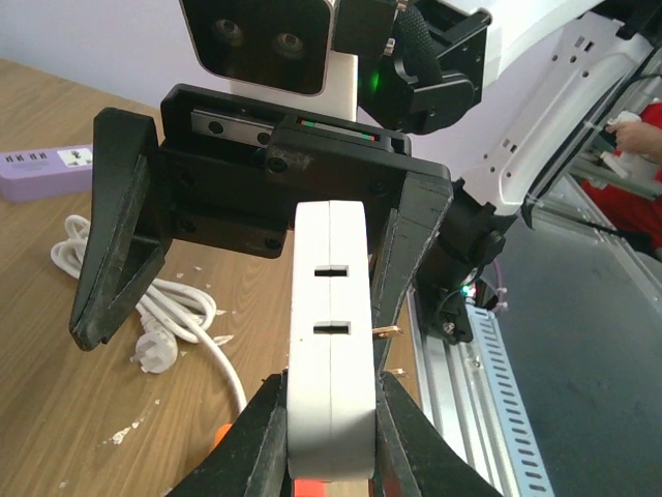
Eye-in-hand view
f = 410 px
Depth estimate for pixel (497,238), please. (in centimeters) The camera is 46.1 centimeters from pixel (497,238).
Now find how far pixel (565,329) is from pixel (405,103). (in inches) Close to 19.9 inches.
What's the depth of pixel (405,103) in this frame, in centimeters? Roughly 23.0 centimeters from the viewpoint.
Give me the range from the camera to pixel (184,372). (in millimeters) Around 354 millimeters.
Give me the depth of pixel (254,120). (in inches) I'd estimate 6.4 inches.
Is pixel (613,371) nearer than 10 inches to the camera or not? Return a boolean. false
